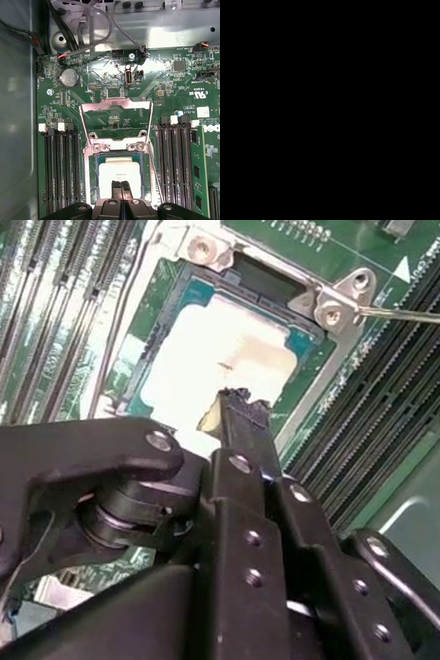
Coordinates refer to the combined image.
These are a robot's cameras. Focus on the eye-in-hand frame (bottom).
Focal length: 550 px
Input: Estimate the distance between the camera and the point at (207, 612).
[a] 7 cm [b] 5 cm
Output: a
Input: what's the real distance the point at (68, 325) to the point at (229, 321)
[a] 5 cm [b] 8 cm [c] 3 cm
Output: a
Input: Let me know the depth of the point at (433, 407).
[a] 9 cm [b] 4 cm [c] 20 cm
Output: c
Input: Tell me the distance between the camera and the point at (388, 518).
[a] 81 cm [b] 22 cm [c] 155 cm [d] 43 cm
Output: b
Input: Compare the depth of the point at (68, 325) and the point at (197, 520). Which is farther?
[a] the point at (68, 325) [b] the point at (197, 520)
Output: a
Input: depth of the point at (229, 321)
[a] 4 cm [b] 17 cm [c] 7 cm [d] 11 cm
Output: b
Input: How far does the point at (65, 542) lie from the point of view of this shot?
[a] 10 cm [b] 6 cm
Output: a
